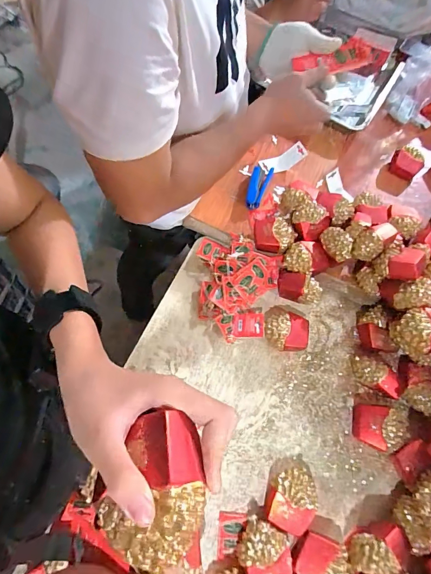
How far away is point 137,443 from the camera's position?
0.749 feet

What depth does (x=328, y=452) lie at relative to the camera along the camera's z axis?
61.3cm

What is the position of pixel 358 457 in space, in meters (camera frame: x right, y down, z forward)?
(0.241, 0.284, 0.610)

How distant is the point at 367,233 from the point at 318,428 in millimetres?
362

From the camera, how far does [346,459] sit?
0.610 metres

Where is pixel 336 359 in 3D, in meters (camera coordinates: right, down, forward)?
(0.226, 0.132, 0.665)

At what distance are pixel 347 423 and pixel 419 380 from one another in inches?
5.69

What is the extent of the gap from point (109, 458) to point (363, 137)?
3.199 feet

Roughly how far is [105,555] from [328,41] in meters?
0.693

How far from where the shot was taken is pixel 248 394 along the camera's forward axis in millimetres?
632

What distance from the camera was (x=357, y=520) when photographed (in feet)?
1.912

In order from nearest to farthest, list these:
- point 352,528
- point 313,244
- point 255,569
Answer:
1. point 255,569
2. point 352,528
3. point 313,244

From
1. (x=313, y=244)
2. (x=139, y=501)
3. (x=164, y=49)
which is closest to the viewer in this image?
(x=139, y=501)

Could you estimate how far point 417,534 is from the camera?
537mm

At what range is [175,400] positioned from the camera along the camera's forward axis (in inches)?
9.38

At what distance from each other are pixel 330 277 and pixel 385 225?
0.141 meters

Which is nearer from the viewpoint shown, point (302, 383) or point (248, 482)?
point (248, 482)

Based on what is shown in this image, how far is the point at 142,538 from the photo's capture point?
210mm

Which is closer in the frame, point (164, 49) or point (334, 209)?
point (164, 49)

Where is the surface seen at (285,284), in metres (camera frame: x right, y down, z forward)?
(0.129, -0.007, 0.648)

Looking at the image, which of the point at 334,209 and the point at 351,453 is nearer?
the point at 351,453

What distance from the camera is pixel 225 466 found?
587 millimetres

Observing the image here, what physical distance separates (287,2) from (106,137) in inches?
32.74
